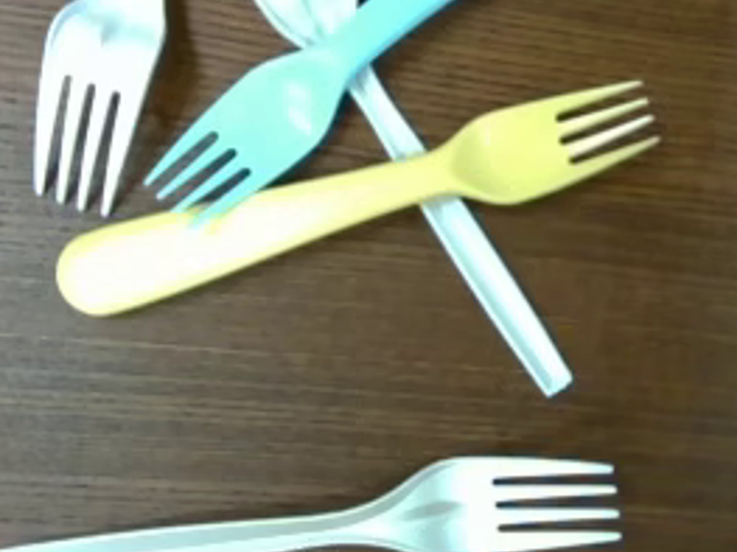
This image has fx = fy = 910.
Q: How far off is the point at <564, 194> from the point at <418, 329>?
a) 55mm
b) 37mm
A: a)
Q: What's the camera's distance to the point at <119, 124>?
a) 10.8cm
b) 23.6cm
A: b)
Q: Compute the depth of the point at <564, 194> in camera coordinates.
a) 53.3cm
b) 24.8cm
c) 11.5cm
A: b)
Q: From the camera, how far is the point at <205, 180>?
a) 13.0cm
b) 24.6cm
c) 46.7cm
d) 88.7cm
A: b)
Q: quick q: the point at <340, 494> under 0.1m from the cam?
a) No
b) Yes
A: a)
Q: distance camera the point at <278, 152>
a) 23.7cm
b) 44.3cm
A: a)
